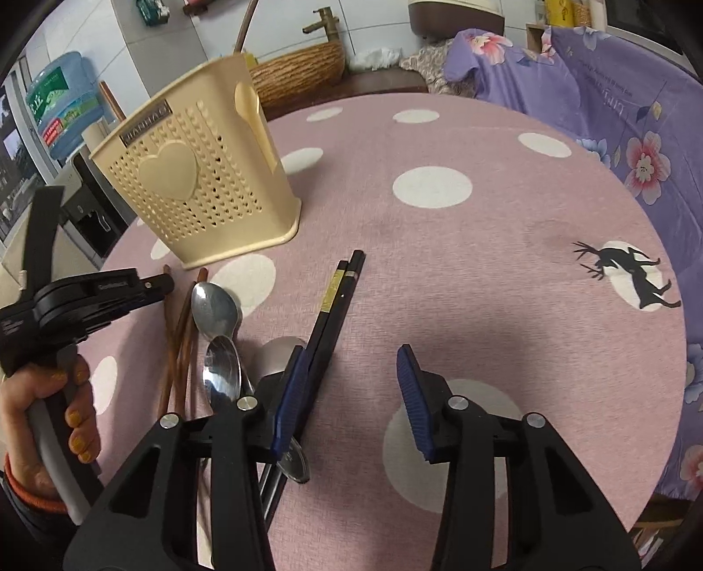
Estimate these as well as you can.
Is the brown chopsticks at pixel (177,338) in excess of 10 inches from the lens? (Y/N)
N
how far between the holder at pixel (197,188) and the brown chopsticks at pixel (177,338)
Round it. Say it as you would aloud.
five inches
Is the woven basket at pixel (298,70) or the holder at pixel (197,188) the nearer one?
the holder
